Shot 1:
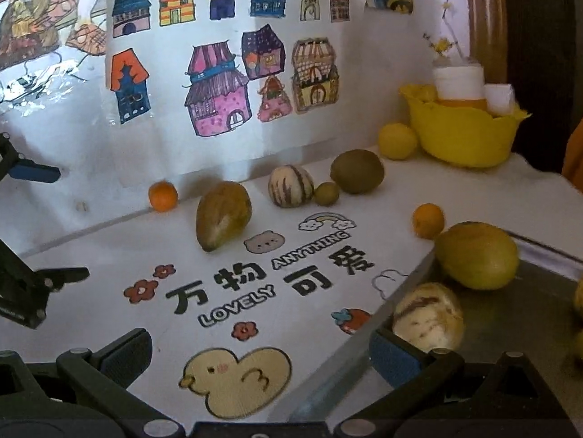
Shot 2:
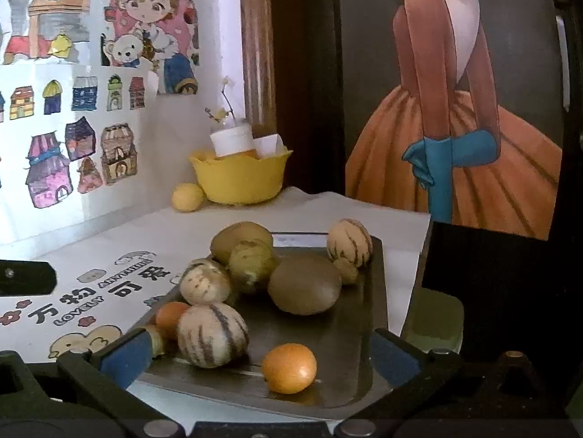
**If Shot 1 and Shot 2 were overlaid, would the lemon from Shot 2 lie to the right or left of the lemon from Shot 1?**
left

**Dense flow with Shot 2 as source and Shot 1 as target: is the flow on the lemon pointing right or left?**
right

